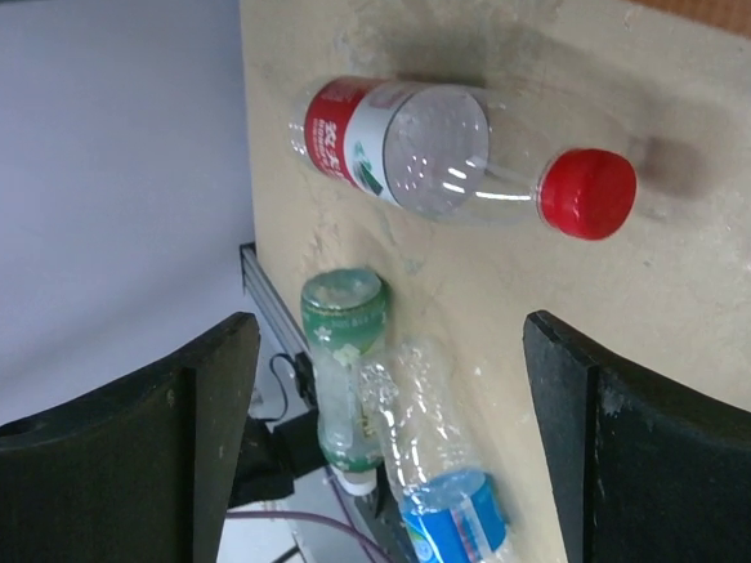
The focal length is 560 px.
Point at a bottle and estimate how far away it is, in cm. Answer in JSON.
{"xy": [428, 144], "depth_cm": 25.0}
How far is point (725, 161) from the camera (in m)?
0.186
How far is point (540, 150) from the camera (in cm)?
25.6
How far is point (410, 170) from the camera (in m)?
0.255
